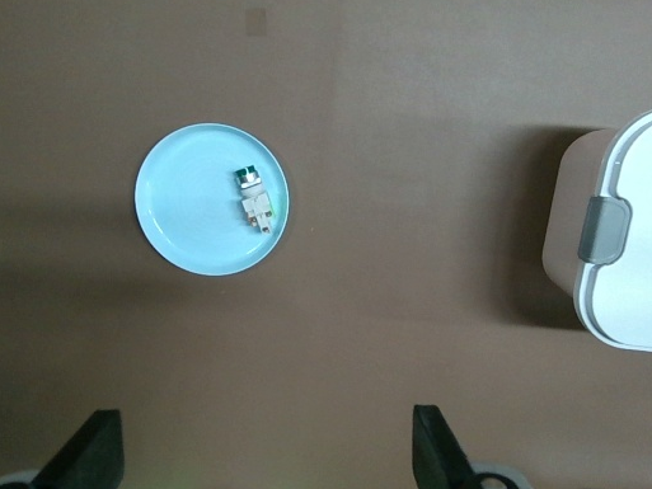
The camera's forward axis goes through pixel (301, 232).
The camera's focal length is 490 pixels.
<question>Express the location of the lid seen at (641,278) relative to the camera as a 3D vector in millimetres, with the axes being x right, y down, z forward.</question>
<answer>(328, 44, 471)</answer>
